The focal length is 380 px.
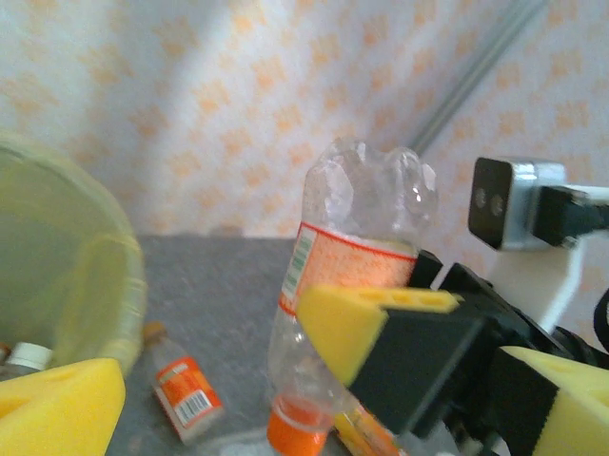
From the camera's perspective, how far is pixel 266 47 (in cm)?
52.8

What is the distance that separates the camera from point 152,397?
0.474m

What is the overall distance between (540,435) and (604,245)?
683mm

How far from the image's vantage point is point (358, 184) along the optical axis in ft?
0.534

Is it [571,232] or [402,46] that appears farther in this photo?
[402,46]

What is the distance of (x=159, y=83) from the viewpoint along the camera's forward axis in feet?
1.625

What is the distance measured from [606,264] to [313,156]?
0.525 m

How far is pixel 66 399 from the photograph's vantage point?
0.075 m

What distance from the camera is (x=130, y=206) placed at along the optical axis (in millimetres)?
615

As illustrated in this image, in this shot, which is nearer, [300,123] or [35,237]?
[35,237]

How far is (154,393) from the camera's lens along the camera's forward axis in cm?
47.8

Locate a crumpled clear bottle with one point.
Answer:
(366, 204)

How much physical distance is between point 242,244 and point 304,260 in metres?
0.631

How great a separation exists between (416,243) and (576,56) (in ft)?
2.262

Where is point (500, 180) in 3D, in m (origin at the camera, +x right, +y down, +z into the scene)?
(0.091, -0.022, 0.169)

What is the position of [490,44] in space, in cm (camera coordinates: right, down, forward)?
(37.0, -35.9, 71.8)

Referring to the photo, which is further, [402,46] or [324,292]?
[402,46]

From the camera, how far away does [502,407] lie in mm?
89
